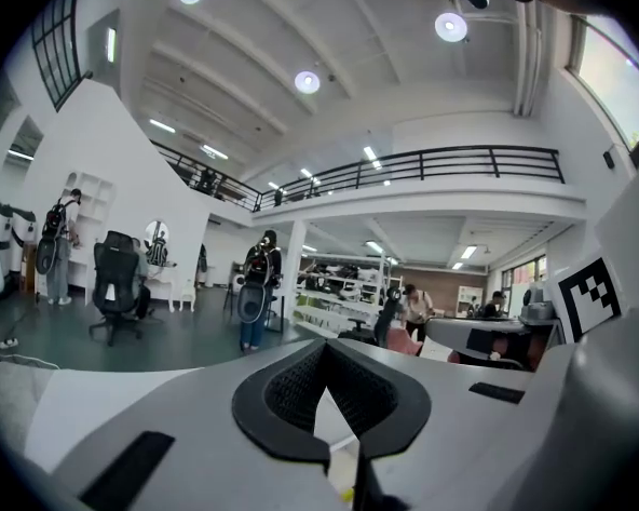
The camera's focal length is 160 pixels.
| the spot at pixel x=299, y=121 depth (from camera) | 15.4 feet |
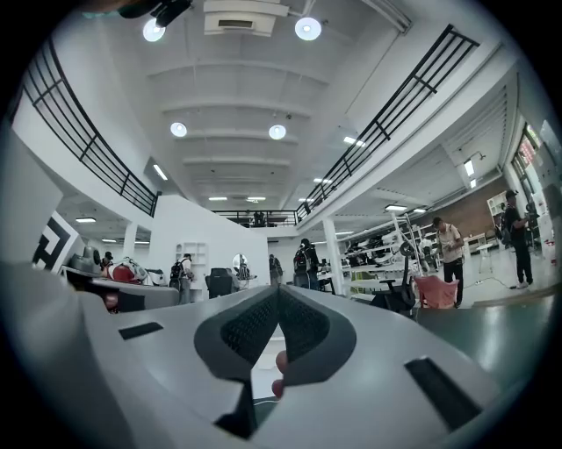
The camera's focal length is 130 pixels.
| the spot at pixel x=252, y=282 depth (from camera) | 11.0 feet |
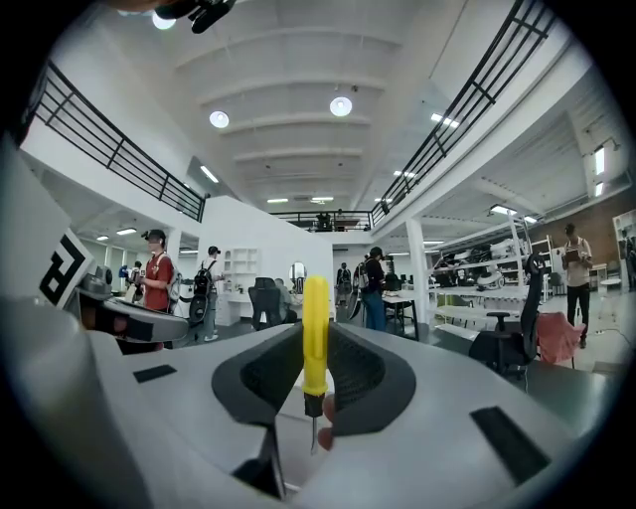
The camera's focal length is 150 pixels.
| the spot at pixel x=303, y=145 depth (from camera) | 16.7 feet |
